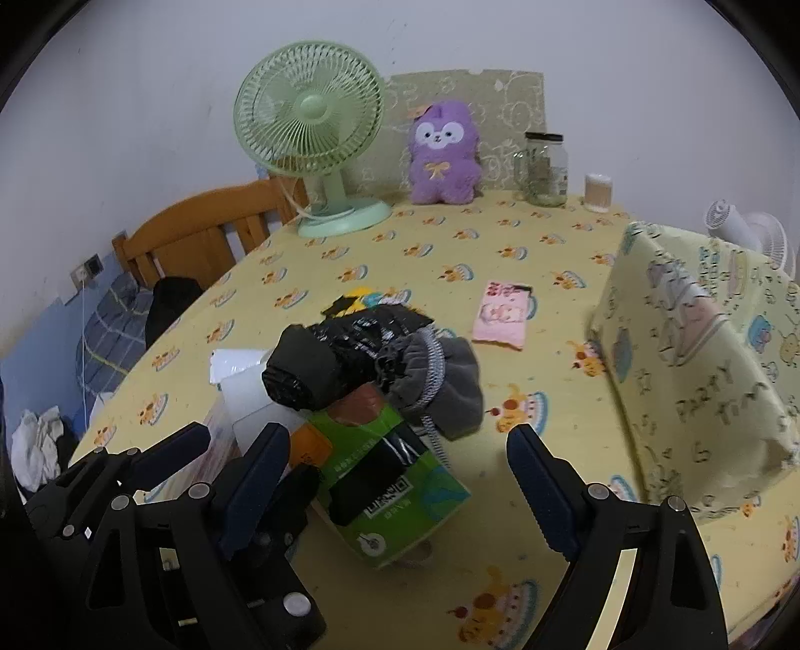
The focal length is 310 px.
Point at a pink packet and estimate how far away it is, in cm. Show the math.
Location: (503, 313)
Endpoints: (479, 308), (527, 319)
Size in pixels = sqrt((527 - 479)**2 + (319 - 308)**2) = 49 px
Real size ~ 3.9 cm
Distance = focal length * real size / size in pixels = 310 * 3.9 / 49 = 24.7 cm
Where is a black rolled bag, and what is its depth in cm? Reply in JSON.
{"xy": [320, 365], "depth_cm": 14.1}
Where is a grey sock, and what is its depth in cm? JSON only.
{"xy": [445, 385], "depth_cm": 14.6}
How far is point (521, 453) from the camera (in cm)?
9.9
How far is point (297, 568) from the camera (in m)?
0.117
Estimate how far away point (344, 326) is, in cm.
17.4
